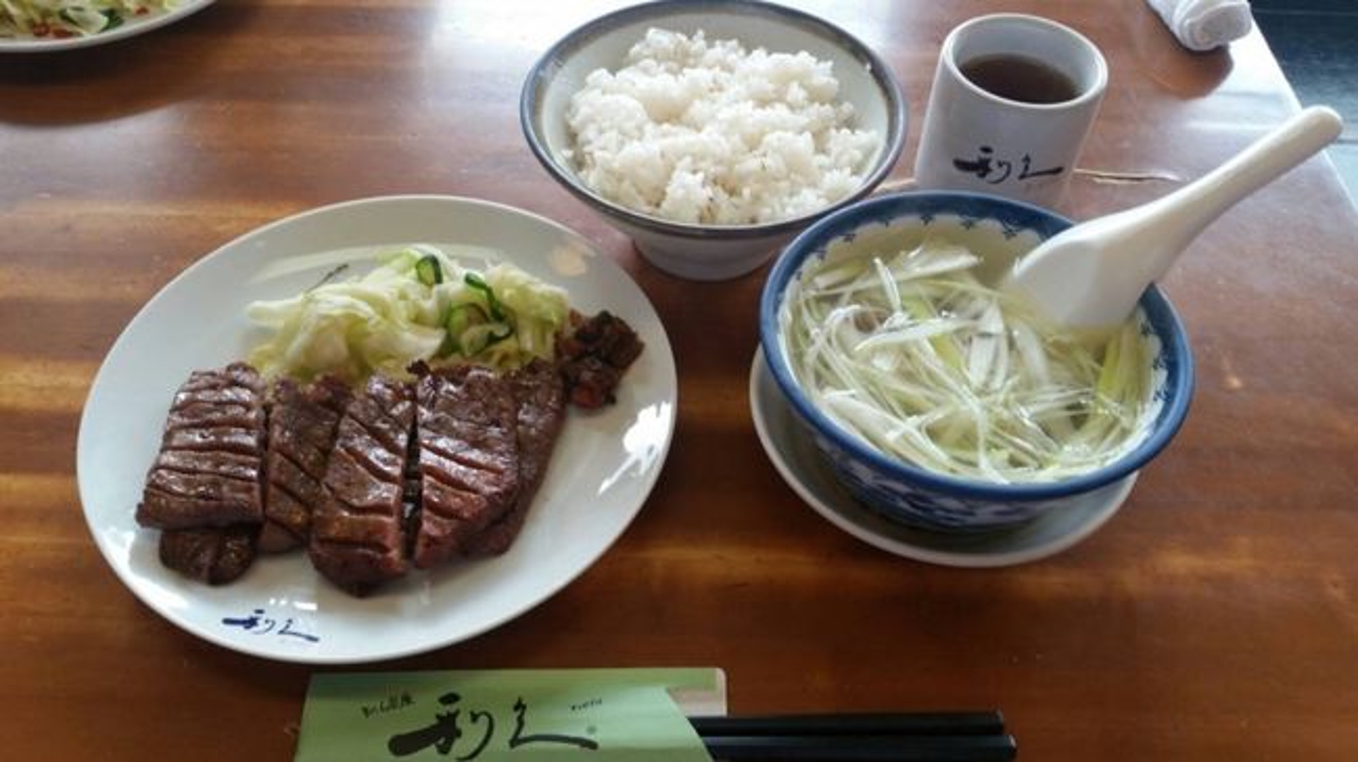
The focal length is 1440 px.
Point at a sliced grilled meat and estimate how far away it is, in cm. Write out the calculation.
Location: (366, 491)
Edge pixels: (349, 591), (385, 378)
Size in pixels = √((385 − 349)² + (591 − 378)²) = 216 px
Actual size ≈ 7.9 cm
Depth = focal length × actual size ÷ size in pixels = 1440 × 7.9 ÷ 216 = 52.7 cm
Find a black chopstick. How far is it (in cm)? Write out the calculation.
Location: (857, 725)
Edge pixels: (694, 725), (1003, 721)
Size in pixels = √((1003 − 694)² + (725 − 721)²) = 309 px
Actual size ≈ 10.5 cm
Depth = focal length × actual size ÷ size in pixels = 1440 × 10.5 ÷ 309 = 48.9 cm
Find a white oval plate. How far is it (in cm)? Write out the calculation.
Location: (289, 581)
Edge pixels: (80, 472), (673, 401)
Size in pixels = √((673 − 80)² + (472 − 401)²) = 597 px
Actual size ≈ 23.2 cm
Depth = focal length × actual size ÷ size in pixels = 1440 × 23.2 ÷ 597 = 56.0 cm
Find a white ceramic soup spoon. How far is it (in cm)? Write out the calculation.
Location: (1156, 232)
Edge pixels: (1039, 303), (1340, 120)
Size in pixels = √((1340 − 1039)² + (303 − 120)²) = 352 px
Actual size ≈ 13.1 cm
Depth = focal length × actual size ÷ size in pixels = 1440 × 13.1 ÷ 352 = 53.6 cm
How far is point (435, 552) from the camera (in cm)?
51.4
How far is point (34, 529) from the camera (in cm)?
55.0
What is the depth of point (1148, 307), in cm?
53.5
